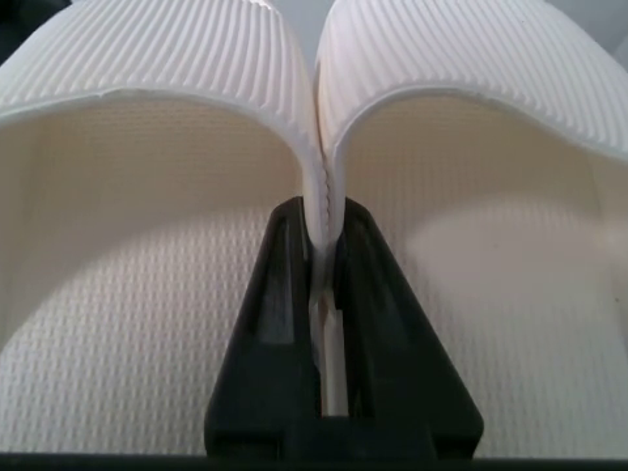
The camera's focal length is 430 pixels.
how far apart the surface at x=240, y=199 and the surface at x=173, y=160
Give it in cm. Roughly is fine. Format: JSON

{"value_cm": 3}

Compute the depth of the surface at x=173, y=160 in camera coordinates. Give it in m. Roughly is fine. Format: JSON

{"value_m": 0.18}

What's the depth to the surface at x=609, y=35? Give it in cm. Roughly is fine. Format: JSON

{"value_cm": 54}

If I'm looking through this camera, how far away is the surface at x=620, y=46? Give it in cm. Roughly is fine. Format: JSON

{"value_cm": 54}

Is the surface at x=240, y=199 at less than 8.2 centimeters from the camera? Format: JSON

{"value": false}

